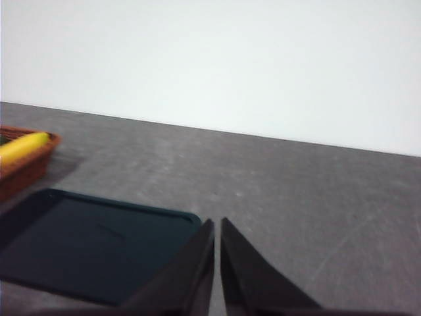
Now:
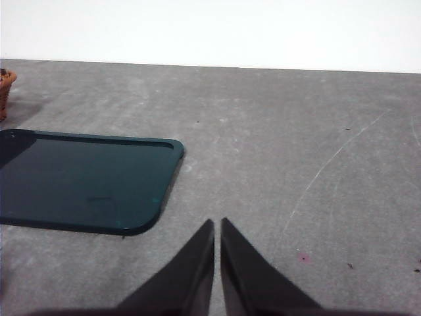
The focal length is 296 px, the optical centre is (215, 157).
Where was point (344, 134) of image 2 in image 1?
[351, 222]
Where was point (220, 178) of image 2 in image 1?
hidden
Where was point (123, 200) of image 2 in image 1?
[143, 276]
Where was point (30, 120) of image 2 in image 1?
[66, 179]
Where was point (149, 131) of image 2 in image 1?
[171, 200]
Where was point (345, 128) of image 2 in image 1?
[352, 215]
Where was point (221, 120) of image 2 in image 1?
[237, 194]
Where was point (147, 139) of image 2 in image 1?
[169, 210]
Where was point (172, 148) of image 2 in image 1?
[190, 222]
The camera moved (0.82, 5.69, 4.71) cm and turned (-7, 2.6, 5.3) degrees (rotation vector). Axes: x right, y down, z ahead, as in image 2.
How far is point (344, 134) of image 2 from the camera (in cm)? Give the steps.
In image 1: (351, 222)
Lens distortion: small
Without the rotation = (351, 222) rotated by (7, -2.6, -5.3) degrees = (337, 172)
Parallax in y = 172 - 134 = 38 px
Pixels from centre = 172 - 157 = 15 px
Depth = (focal length × move down - pixels from centre × move ahead) / parallax = (296 × 5.69 - 15 × 4.71) / 38 = (1684.24 - 70.65) / 38 = 1613.59 / 38 = 42.5 cm
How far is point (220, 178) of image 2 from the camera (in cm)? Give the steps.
In image 1: hidden, so can't triangulate
Depth by eye ≈ 34.4 cm
